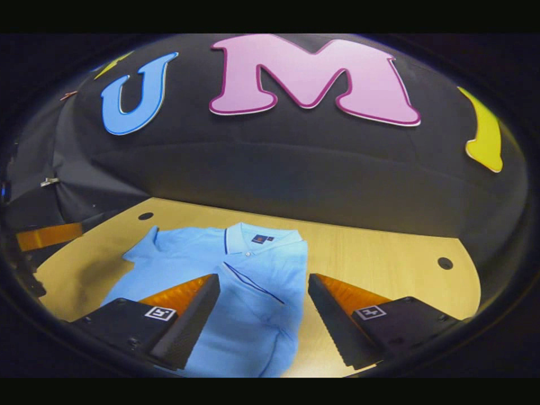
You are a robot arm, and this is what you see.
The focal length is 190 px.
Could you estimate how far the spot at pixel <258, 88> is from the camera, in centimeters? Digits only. 26.4
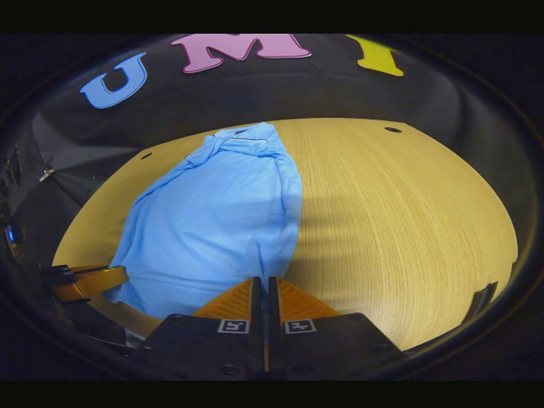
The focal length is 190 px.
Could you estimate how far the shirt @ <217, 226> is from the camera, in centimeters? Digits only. 21.8
